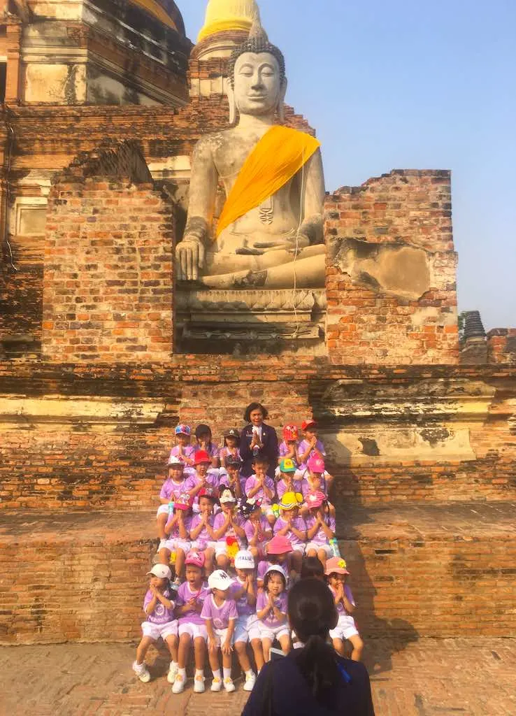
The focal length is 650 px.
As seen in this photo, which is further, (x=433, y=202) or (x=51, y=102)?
(x=51, y=102)

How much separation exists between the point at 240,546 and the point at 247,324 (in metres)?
3.32

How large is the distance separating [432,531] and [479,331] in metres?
12.7

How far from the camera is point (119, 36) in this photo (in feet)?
55.9

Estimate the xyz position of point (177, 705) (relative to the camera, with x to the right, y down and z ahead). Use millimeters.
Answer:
(-419, 1821, 3404)

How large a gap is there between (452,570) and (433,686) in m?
0.93

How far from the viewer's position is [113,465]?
5496 mm

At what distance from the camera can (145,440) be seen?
561 cm

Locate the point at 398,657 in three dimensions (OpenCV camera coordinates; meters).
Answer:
(0.87, 1.85, 4.02)

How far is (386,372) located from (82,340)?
2823 mm

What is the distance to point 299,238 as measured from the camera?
7617 millimetres

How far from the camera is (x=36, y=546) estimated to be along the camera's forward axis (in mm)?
4309

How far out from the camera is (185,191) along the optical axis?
10.6m

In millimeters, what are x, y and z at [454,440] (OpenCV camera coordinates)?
(1737, 728, 5758)

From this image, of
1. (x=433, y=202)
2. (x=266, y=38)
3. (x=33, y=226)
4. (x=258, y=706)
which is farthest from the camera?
(x=33, y=226)

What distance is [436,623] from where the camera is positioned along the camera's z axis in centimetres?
434

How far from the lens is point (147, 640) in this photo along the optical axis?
371 cm

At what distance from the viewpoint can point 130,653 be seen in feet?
13.3

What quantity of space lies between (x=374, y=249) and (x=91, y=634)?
14.1 feet

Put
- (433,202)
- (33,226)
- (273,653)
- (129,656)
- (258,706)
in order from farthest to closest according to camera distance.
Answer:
(33,226) → (433,202) → (129,656) → (273,653) → (258,706)

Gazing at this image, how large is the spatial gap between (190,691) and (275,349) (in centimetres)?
394

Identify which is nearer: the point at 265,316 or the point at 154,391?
the point at 154,391

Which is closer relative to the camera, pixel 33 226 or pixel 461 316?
pixel 33 226
